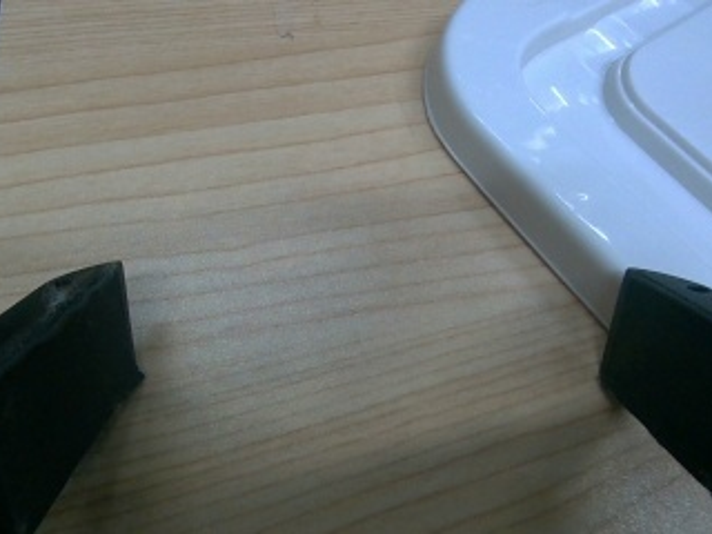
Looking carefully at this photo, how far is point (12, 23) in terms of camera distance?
0.437 ft

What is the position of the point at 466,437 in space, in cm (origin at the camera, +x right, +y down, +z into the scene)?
(2.1, 3.3, 9.6)

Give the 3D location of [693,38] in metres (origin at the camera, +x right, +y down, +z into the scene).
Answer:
(0.089, -0.060, 0.134)

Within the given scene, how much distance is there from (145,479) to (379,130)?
0.096 meters

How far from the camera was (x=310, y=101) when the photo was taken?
5.05 inches

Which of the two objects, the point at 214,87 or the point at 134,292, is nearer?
the point at 134,292

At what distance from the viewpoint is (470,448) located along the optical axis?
0.311ft

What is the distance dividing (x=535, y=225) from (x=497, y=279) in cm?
1.4

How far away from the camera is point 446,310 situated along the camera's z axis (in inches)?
4.19

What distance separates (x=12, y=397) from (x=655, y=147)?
0.139 metres

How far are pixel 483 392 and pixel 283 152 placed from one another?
7.3cm

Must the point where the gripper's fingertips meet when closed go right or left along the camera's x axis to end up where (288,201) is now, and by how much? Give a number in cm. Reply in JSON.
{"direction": "left", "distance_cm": 1.8}

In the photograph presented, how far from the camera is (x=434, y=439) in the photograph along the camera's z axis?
3.74 inches

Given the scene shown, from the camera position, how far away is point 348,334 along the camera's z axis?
0.337 feet

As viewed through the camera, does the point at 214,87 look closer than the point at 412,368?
No

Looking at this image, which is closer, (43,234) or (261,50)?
(43,234)

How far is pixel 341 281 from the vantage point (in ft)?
0.353

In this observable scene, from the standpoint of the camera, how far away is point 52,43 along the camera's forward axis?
0.131 meters

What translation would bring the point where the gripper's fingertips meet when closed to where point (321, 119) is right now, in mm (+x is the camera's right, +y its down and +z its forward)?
(-11, -46, 12)

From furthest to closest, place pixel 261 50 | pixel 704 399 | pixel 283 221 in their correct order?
pixel 261 50 → pixel 283 221 → pixel 704 399

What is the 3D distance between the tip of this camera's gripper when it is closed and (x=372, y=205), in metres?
0.022

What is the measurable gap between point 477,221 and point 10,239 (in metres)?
0.109

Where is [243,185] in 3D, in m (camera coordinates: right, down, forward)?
(-0.028, -0.020, 0.116)

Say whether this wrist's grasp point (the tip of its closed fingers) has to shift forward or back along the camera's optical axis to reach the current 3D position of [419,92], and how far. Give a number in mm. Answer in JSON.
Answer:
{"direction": "forward", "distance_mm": 18}

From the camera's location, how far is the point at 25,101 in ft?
0.401

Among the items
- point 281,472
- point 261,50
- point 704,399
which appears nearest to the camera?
point 704,399
